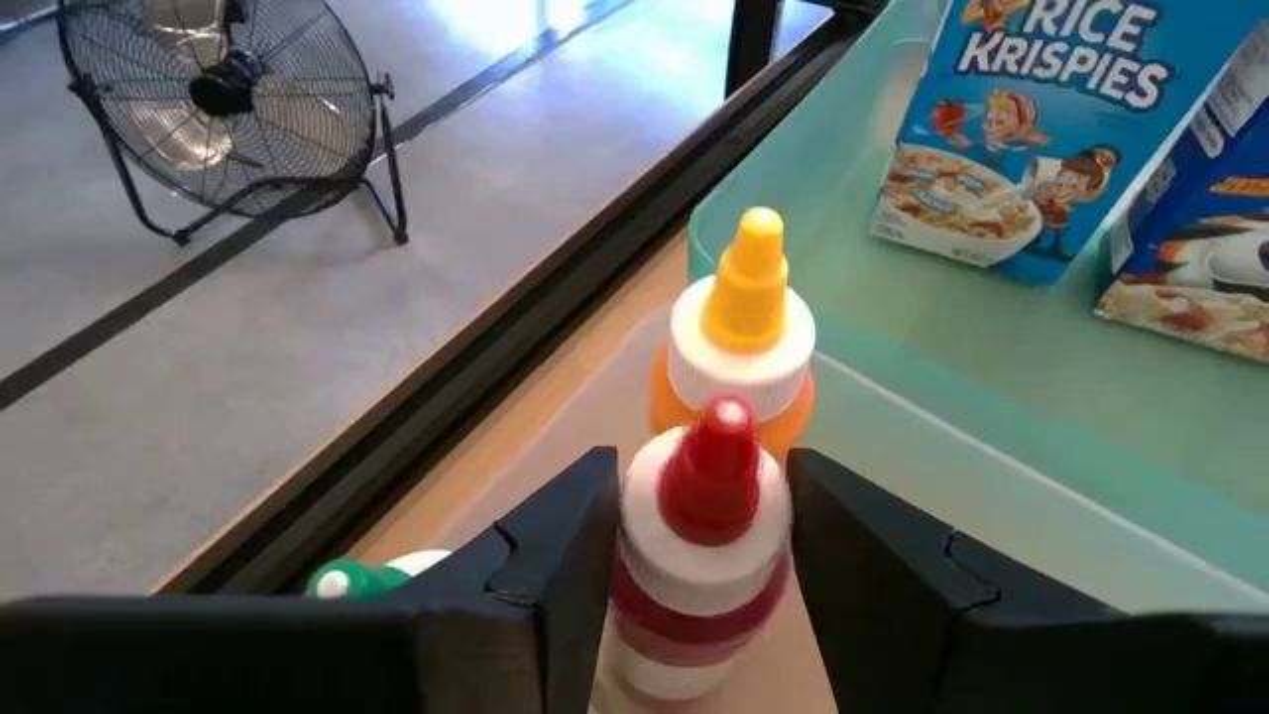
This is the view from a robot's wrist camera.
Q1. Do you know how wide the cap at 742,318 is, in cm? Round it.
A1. 1 cm

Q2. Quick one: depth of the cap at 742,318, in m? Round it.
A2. 0.11 m

